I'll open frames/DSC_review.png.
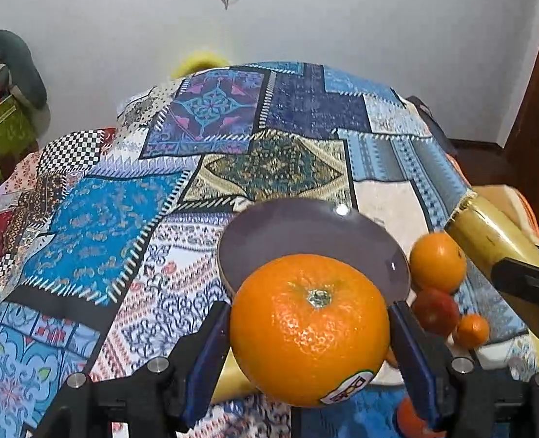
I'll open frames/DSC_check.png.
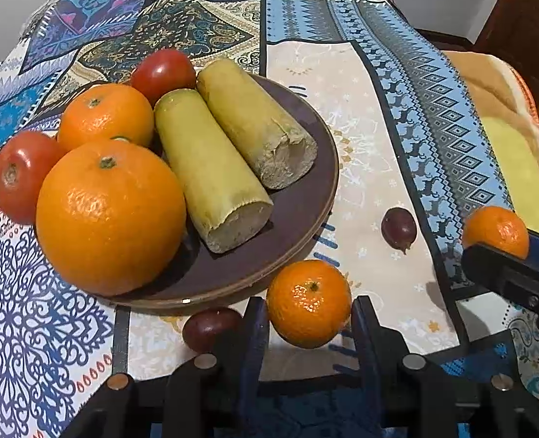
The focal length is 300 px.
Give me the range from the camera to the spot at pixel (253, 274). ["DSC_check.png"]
around 12.6 centimeters
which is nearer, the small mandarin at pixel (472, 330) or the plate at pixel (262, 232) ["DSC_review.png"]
the small mandarin
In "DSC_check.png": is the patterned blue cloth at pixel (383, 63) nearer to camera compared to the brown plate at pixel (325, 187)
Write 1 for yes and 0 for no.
0
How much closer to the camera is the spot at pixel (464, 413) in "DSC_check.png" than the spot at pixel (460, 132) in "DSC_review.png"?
169.0 centimeters
